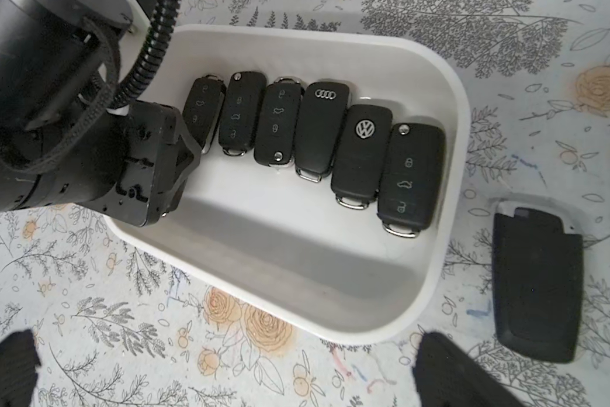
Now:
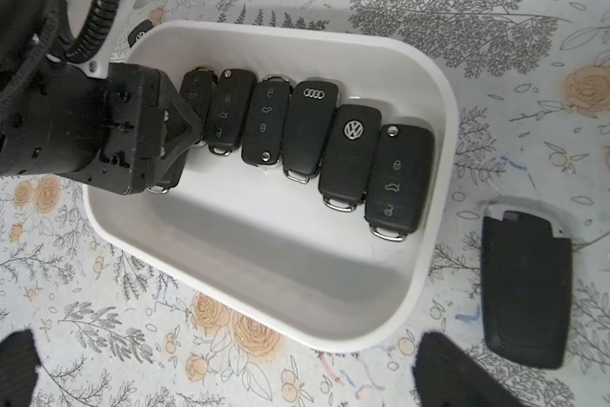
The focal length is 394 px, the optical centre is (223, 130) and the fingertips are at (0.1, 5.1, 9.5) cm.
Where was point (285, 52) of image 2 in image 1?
[296, 53]
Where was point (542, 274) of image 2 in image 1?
[552, 269]
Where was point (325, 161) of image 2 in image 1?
[337, 160]
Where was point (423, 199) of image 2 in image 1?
[436, 196]
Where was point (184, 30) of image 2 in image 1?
[196, 33]
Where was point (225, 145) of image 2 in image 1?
[240, 146]
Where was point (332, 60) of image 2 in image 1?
[343, 61]
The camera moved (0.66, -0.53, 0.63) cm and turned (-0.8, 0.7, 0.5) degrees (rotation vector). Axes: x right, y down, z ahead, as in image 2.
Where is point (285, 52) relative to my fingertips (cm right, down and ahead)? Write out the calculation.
Match in image 1: (296, 53)
Lens distortion: small
With the camera's turn undone = (296, 53) rotated by (0.8, -0.7, -0.5) degrees = (291, 47)
Disparity in x = 291 − 285 = 6 px, too small to triangulate
Depth ≈ 27.6 cm
Right of the camera ≈ 4.3 cm
Down from the camera ≈ -5.1 cm
From the fingertips = (right, down, depth) − fingertips = (4.3, -5.1, 27.6) − (0.1, 5.1, 9.5) = (4.2, -10.2, 18.1) cm
If I closed now, would that point be between the fingertips? no
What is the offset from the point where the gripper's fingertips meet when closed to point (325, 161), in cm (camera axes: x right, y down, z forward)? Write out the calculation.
Match in image 1: (337, 160)
Lens distortion: small
With the camera's turn undone = (337, 160) rotated by (0.8, -0.7, -0.5) degrees = (332, 153)
Disparity in y = 153 − 161 = -8 px, too small to triangulate
Depth ≈ 27.0 cm
Right of the camera = (x − centre x) × depth ÷ focal length = (325 − 223) × 27.0 ÷ 394 = 7.0 cm
Down from the camera = (y − centre y) × depth ÷ focal length = (161 − 130) × 27.0 ÷ 394 = 2.1 cm
From the fingertips = (right, down, depth) − fingertips = (7.0, 2.1, 27.0) − (0.1, 5.1, 9.5) = (6.9, -3.0, 17.5) cm
If I closed now, would that point be between the fingertips? no
